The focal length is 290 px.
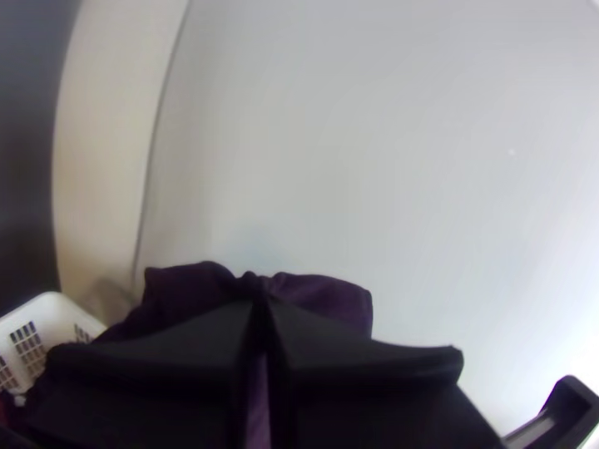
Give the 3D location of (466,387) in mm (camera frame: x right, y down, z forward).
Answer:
(470, 428, 586)

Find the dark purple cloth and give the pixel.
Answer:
(329, 297)

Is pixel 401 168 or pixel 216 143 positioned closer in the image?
pixel 401 168

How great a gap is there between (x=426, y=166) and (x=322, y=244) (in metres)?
0.27

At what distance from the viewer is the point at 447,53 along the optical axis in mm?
429

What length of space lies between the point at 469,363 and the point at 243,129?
0.78m

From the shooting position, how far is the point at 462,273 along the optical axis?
533 mm

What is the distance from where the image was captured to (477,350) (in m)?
0.56

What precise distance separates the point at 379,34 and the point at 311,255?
48.0cm

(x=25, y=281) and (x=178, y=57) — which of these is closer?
(x=178, y=57)

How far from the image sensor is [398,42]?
1.474 feet

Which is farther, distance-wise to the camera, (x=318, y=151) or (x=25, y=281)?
(x=25, y=281)

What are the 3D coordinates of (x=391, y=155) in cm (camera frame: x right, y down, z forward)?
(17.7, -12.9, 51.6)

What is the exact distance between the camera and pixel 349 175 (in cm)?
54.6

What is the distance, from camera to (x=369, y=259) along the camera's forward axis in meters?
0.58

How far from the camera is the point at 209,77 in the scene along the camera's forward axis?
0.56m

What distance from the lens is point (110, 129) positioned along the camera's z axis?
2.245 feet

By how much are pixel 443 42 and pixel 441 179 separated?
0.27 meters
